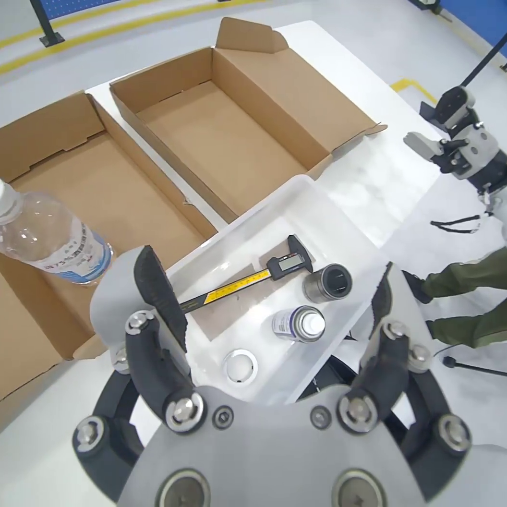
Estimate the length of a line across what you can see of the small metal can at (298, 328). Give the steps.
Physical size ~ 3.8 cm
Opposite edges: (298, 307), (298, 341)
Size in pixels = 341 - 307 = 34 px
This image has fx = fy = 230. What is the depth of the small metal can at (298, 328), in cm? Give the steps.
Distance from the camera = focal length * physical size / size in pixels = 230 * 3.8 / 34 = 25.7 cm
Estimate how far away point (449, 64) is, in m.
2.679
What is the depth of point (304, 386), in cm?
25.2
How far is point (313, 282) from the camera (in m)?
0.343
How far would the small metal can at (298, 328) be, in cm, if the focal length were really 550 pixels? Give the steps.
Distance from the camera = focal length * physical size / size in pixels = 550 * 3.8 / 34 = 61.5 cm
